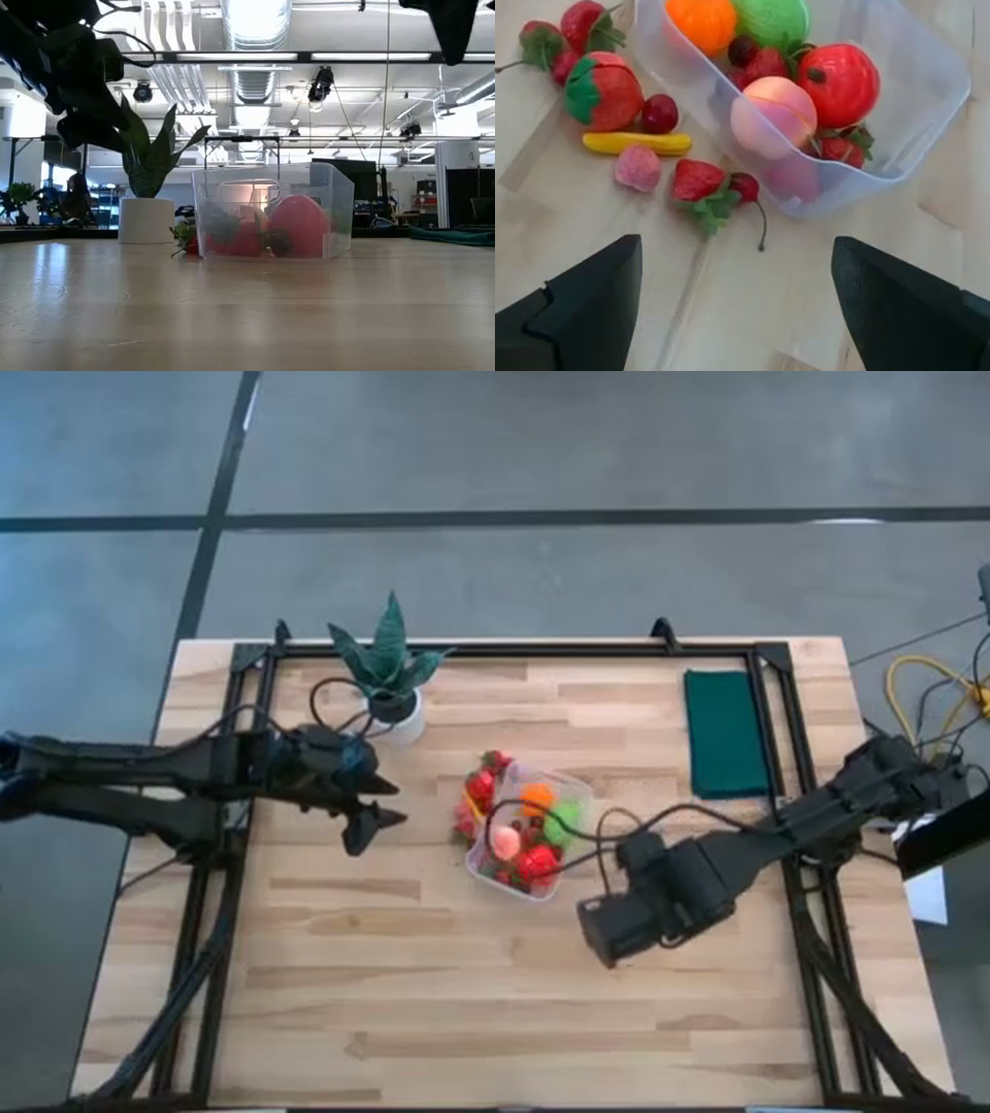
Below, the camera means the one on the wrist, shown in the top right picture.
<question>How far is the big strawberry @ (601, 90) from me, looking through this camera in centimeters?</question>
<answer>22.3 cm</answer>
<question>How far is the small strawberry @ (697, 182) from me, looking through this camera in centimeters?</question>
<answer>23.6 cm</answer>
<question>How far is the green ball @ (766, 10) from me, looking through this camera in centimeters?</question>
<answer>30.0 cm</answer>
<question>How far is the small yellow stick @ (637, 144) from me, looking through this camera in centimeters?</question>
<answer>24.0 cm</answer>
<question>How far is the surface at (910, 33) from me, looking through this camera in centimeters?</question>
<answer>43.4 cm</answer>
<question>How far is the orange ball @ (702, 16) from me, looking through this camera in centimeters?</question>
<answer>27.8 cm</answer>
